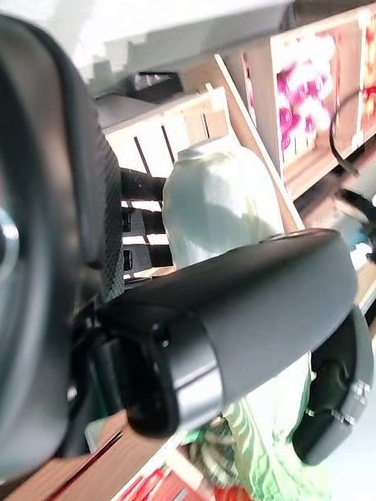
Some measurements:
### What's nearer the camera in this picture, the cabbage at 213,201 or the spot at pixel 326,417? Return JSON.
{"result": "cabbage at 213,201"}

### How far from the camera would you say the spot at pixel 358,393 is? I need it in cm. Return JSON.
{"result_cm": 17.5}

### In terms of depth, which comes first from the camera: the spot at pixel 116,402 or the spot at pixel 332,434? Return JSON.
{"result": "spot at pixel 116,402"}

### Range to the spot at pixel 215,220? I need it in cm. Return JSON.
{"result_cm": 11.6}

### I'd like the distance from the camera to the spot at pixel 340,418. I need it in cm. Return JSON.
{"result_cm": 17.0}

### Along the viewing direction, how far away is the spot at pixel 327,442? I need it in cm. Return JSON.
{"result_cm": 16.6}

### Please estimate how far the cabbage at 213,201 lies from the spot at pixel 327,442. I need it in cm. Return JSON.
{"result_cm": 18.4}

